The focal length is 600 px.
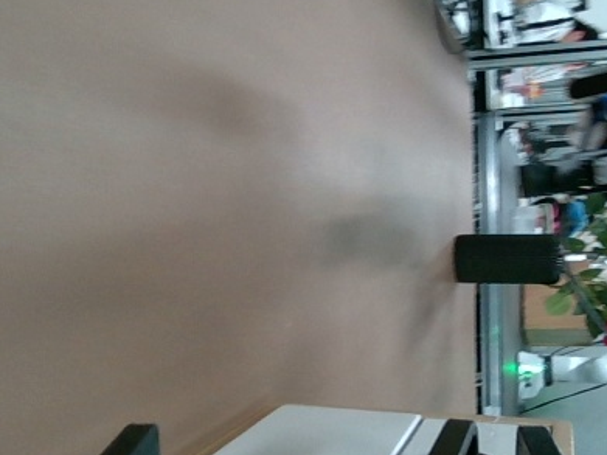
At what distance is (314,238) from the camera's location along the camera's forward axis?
52.2cm

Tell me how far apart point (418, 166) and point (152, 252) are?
2.069 ft

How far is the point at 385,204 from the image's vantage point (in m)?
0.72

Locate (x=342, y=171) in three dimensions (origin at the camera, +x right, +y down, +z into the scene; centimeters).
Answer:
(3.9, -5.5, 58.6)

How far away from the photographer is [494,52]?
1.33m

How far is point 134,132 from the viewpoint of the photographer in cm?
31.0

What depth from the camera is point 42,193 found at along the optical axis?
0.26 m

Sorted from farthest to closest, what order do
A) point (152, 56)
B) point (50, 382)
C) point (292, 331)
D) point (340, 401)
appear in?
point (340, 401)
point (292, 331)
point (152, 56)
point (50, 382)

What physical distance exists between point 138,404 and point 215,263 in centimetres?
9.6

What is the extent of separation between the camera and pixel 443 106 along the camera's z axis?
1.10 meters

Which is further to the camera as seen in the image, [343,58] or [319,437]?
[343,58]

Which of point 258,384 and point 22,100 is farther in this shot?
point 258,384

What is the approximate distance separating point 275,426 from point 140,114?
20.8cm

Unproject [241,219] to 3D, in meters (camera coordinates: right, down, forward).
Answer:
(-0.040, -0.005, 0.407)

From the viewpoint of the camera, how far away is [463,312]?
1.27m

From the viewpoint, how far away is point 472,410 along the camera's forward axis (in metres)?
1.37

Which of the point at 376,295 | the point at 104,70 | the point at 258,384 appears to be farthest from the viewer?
the point at 376,295

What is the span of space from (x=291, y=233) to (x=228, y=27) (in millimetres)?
163

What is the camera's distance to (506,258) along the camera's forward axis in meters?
1.11

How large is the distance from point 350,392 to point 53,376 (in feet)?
1.23

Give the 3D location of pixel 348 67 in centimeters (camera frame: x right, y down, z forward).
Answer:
(4.6, -16.2, 60.5)

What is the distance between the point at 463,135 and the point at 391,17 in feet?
2.01
